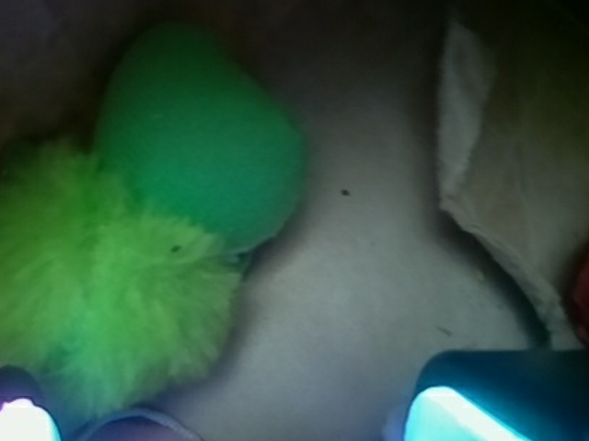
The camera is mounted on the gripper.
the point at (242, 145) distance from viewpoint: 66 millimetres
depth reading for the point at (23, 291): 56 millimetres
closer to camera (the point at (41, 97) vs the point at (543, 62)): The point at (41, 97)
